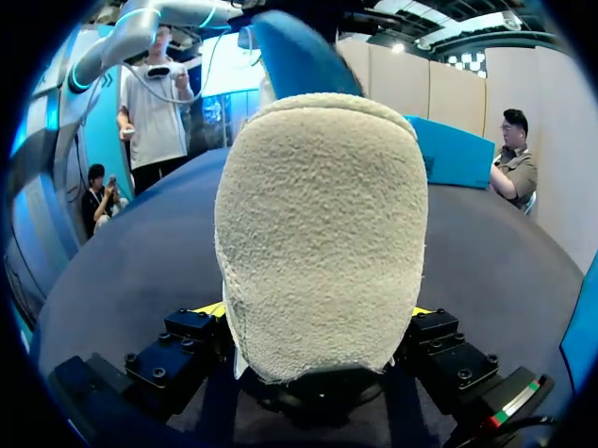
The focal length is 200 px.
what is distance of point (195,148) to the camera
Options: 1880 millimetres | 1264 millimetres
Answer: 1880 millimetres
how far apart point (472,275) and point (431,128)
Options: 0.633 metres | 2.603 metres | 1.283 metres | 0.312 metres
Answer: 0.312 metres
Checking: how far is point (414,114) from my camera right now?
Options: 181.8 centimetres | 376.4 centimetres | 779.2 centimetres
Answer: 181.8 centimetres
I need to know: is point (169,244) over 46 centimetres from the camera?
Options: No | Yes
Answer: No
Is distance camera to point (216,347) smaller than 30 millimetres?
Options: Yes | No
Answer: No
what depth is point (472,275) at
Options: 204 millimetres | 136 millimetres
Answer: 136 millimetres
